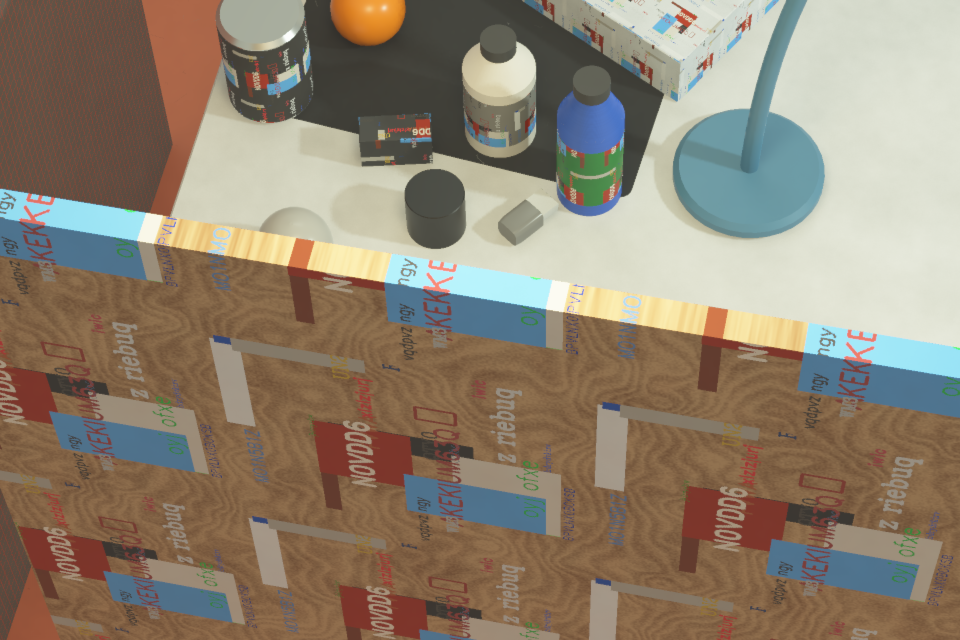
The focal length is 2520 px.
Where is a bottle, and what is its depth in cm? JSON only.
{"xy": [590, 144], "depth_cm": 201.7}
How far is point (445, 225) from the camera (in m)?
2.064
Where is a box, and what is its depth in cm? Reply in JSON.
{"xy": [395, 140], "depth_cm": 210.6}
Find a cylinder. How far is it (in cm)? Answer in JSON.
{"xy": [435, 208], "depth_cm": 205.7}
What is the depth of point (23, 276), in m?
1.544
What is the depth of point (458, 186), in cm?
206.8
